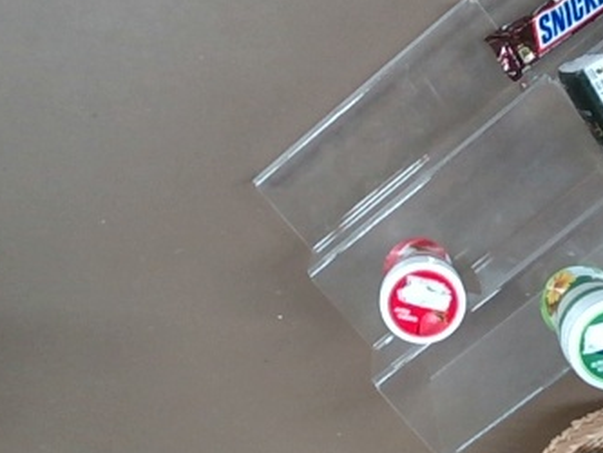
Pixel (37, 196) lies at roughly sixty-three centimetres from the camera.
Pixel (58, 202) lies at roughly sixty-three centimetres from the camera.
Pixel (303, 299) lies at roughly sixty-two centimetres from the camera.
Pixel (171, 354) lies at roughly sixty-five centimetres from the camera.
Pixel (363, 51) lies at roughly fifty-seven centimetres from the camera.
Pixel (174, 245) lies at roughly sixty-two centimetres from the camera.
